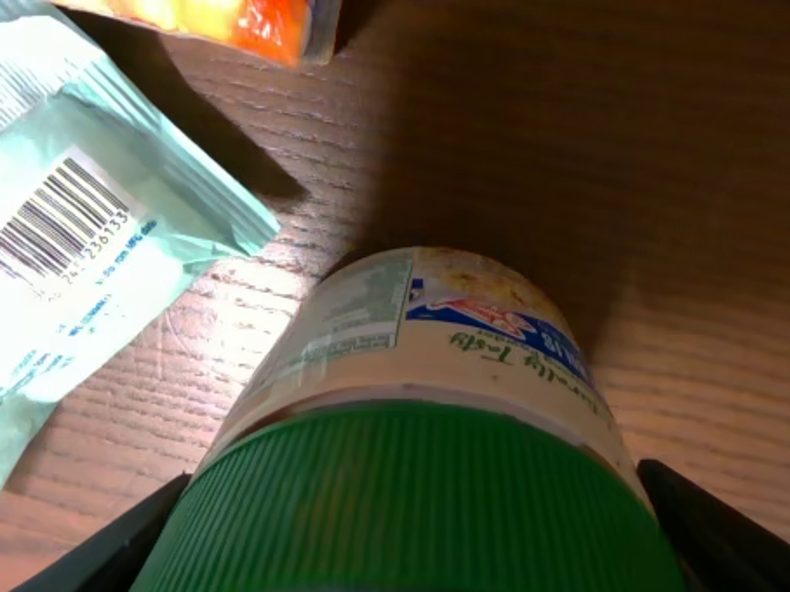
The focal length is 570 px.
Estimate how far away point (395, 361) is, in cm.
8.0
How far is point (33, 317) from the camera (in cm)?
10.0
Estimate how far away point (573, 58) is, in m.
0.10
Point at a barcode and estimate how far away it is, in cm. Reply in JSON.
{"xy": [70, 218], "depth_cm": 9.5}
